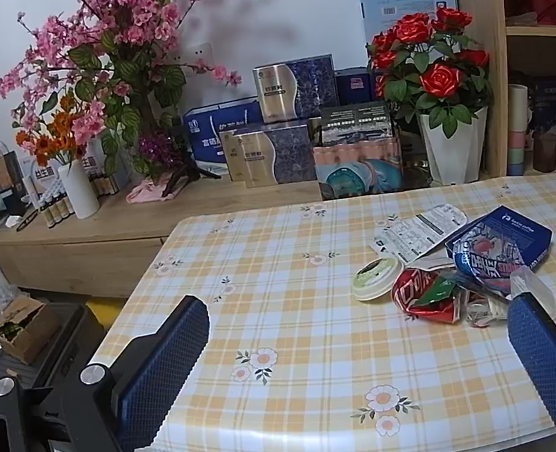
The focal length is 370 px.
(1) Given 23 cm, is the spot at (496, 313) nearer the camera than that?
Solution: No.
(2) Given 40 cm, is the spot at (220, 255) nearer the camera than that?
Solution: No.
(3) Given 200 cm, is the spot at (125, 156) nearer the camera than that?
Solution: Yes.
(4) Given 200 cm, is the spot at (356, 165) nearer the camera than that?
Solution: Yes.
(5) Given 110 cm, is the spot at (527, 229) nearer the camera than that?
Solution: Yes.
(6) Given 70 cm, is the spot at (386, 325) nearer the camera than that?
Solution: Yes.
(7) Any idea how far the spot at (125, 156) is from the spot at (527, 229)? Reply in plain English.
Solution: The straight-line distance between the spot at (125, 156) and the spot at (527, 229) is 126.8 cm.
